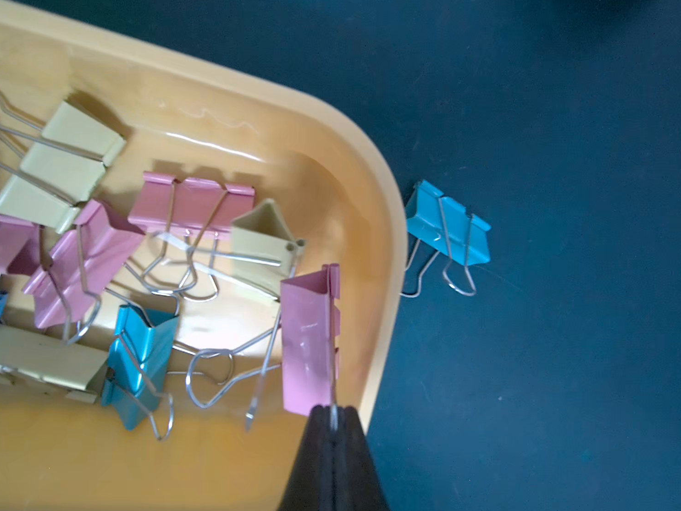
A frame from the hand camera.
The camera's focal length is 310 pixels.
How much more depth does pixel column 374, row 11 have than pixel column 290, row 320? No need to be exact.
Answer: 0.06 metres
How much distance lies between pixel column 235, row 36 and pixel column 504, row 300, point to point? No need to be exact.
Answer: 0.21 metres
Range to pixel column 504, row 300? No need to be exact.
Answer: 0.21 metres
